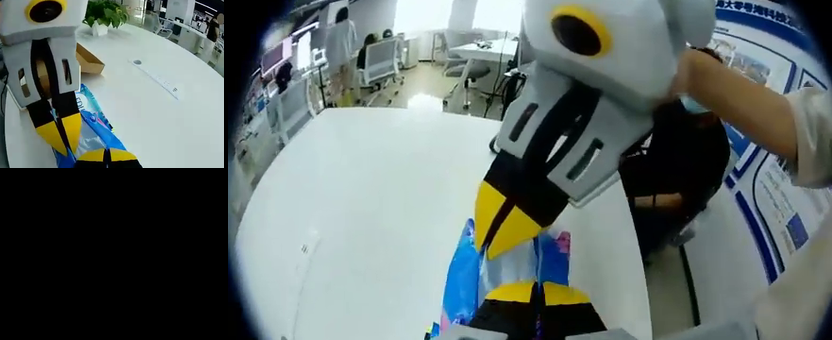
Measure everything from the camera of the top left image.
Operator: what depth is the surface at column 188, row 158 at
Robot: About 0.196 m from the camera.
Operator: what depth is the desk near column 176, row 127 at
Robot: About 0.269 m from the camera.
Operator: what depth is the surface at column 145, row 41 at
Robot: About 0.748 m from the camera.
